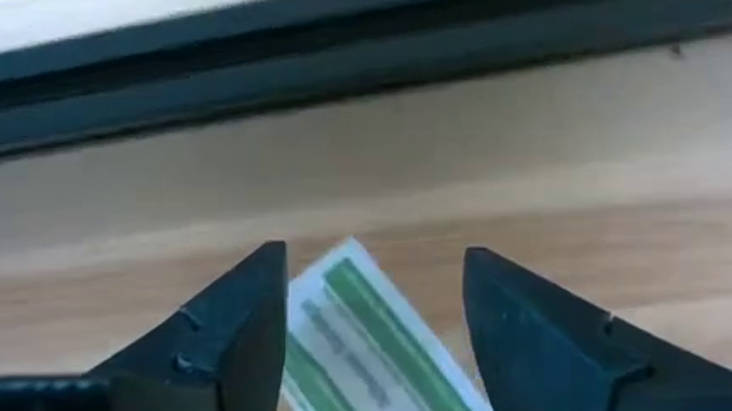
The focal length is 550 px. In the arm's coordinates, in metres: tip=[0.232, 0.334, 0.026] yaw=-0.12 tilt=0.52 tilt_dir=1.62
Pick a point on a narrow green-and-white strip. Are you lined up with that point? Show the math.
Narrow green-and-white strip: at (367, 362)
Spot straight below the gripper: (382, 268)
Error right in the picture ≈ -0.004 m
Error up in the picture ≈ -0.020 m
Picture right, in the arm's axes = (cos(yaw), sin(yaw)) = (cos(-0.12), sin(-0.12)) = (0.993, -0.120)
Picture up, in the arm's axes = (-sin(yaw), cos(yaw)) = (0.120, 0.993)
Move = error right × picture right + error up × picture up = -0.004 × (0.993, -0.120) + (-0.020) × (0.120, 0.993) = (-0.006, -0.019) m
Target = tip + move = (0.232, 0.334) + (-0.006, -0.019) = (0.226, 0.315) m
Distance to move = √((-0.006)² + (-0.019)²) = 0.01992 m
Lined up (within 0.02 m)? 0.01992 < 0.02, so yes
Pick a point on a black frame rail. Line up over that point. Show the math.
Black frame rail: at (326, 24)
Spot straight below the gripper: (382, 268)
Error right in the picture ≈ -0.010 m
Error up in the picture ≈ 0.048 m
Picture right, in the arm's axes = (cos(yaw), sin(yaw)) = (cos(-0.12), sin(-0.12)) = (0.993, -0.120)
Picture up, in the arm's axes = (-sin(yaw), cos(yaw)) = (0.120, 0.993)
Move = error right × picture right + error up × picture up = -0.010 × (0.993, -0.120) + 0.048 × (0.120, 0.993) = (-0.004, 0.049) m
Target = tip + move = (0.232, 0.334) + (-0.004, 0.049) = (0.228, 0.383) m
Distance to move = √((-0.004)² + 0.049²) = 0.049 m
Already lined up (within 0.02 m)? 0.049 ≥ 0.02, so no
